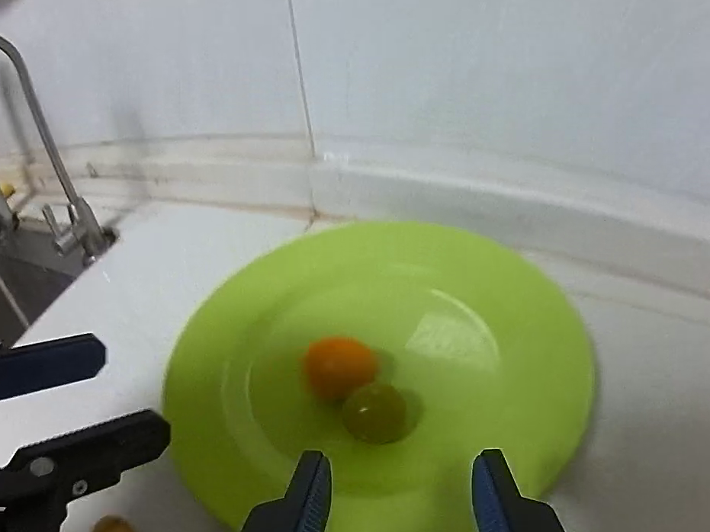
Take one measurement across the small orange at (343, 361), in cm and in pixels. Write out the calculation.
Physical size ≈ 3.2 cm
Opposite edges: (309, 383), (367, 346)
Size in pixels = √((367 - 309)² + (383 - 346)²) = 69 px
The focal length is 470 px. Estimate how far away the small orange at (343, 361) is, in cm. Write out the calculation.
Depth = focal length · physical size / size in pixels = 470 · 3.2 / 69 = 21.8 cm
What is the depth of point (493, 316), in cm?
25.1
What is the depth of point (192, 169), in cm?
37.1
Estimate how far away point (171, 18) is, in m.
0.276
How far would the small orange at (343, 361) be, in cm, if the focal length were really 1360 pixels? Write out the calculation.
Depth = focal length · physical size / size in pixels = 1360 · 3.2 / 69 = 63.1 cm
